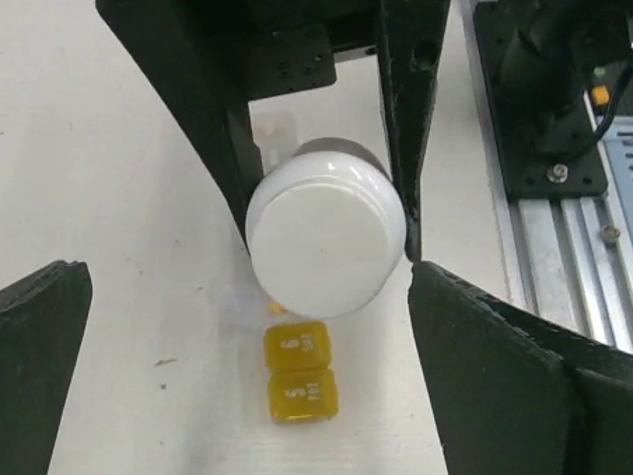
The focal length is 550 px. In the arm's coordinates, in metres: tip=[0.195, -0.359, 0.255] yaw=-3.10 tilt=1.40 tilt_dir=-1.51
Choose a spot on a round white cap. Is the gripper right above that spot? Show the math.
Round white cap: at (324, 224)
Where the gripper would land: (292, 413)
Error right in the image ≈ 0.022 m
Error up in the image ≈ 0.019 m
Image right, in the arm's axes = (cos(yaw), sin(yaw)) = (cos(-3.10), sin(-3.10)) = (-0.999, -0.042)
Image up, in the arm's axes = (-sin(yaw), cos(yaw)) = (0.042, -0.999)
Move = error right · image right + error up · image up = 0.022 · (-0.999, -0.042) + 0.019 · (0.042, -0.999) = (-0.021, -0.020) m
New position = tip + move = (0.195, -0.359) + (-0.021, -0.020) = (0.174, -0.379) m
Distance to move = √((-0.021)² + (-0.020)²) = 0.029 m
Lined up (within 0.02 m)? 0.029 ≥ 0.02, so no
